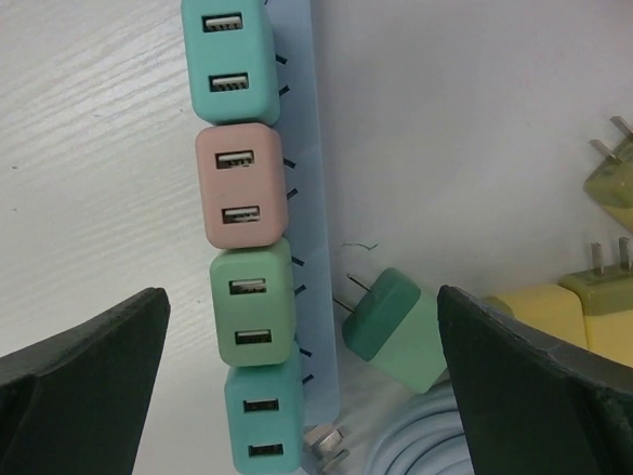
(1) Quick one: depth of pixel [508, 405]?
a. 27.9 centimetres b. 9.7 centimetres c. 5.7 centimetres d. 16.5 centimetres
Solution: b.
(2) What's the depth to pixel [452, 186]?
a. 11.9 centimetres b. 22.5 centimetres c. 6.3 centimetres
Solution: b.
(3) the depth at pixel [78, 289]?
a. 40.8 centimetres b. 23.0 centimetres c. 72.3 centimetres
Solution: b.
(4) Checking: how far is pixel [48, 179] from my camera right now?
a. 22.2 centimetres b. 15.7 centimetres
Solution: a.
